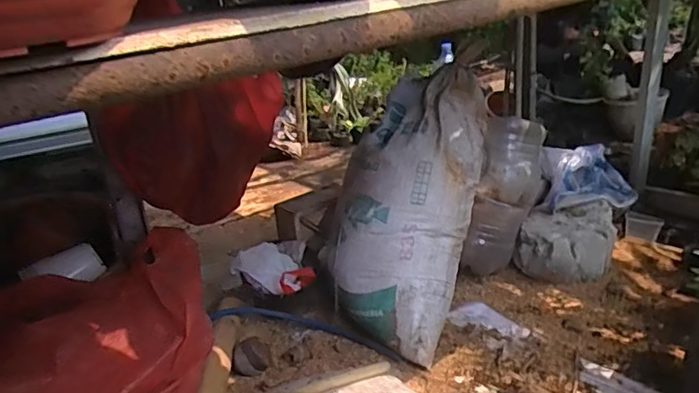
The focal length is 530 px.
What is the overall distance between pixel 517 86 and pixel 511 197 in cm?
71.6

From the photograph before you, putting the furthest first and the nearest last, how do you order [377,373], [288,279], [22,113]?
[288,279] → [377,373] → [22,113]

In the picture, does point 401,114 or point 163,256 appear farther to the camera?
point 401,114

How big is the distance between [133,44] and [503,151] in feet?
4.350

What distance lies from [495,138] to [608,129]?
1184 millimetres

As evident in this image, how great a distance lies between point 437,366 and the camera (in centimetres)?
125.7

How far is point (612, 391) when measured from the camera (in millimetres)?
1130

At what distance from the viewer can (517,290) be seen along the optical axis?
1.530m

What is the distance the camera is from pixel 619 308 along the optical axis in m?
1.400

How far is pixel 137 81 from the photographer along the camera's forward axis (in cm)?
28.9

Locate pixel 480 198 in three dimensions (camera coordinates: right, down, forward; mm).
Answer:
(373, 6, 1517)

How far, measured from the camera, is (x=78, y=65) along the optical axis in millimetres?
275

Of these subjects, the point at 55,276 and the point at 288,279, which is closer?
the point at 55,276

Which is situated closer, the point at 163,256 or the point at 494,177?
the point at 163,256

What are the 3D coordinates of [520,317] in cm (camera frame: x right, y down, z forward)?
(45.2, 31.9, 140.9)

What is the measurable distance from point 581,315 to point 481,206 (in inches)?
15.44

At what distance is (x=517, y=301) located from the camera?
4.870 feet

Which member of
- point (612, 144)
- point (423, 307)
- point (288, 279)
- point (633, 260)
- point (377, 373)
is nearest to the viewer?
point (377, 373)

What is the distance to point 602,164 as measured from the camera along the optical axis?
5.828 ft

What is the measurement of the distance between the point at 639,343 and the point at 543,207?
522 millimetres

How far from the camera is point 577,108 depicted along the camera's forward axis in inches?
97.10

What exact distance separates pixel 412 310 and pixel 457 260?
0.700ft

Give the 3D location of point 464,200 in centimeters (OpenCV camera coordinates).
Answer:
(29.2, 1.1, 135.5)
